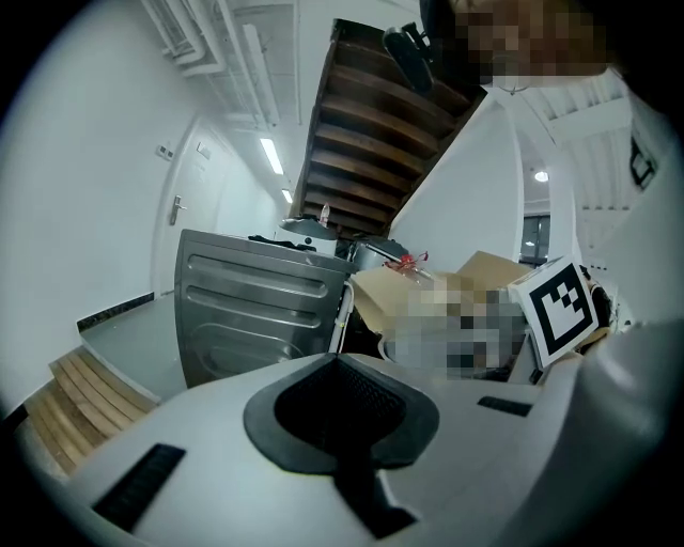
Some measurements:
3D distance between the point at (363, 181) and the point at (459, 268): 142 cm
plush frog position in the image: Not found
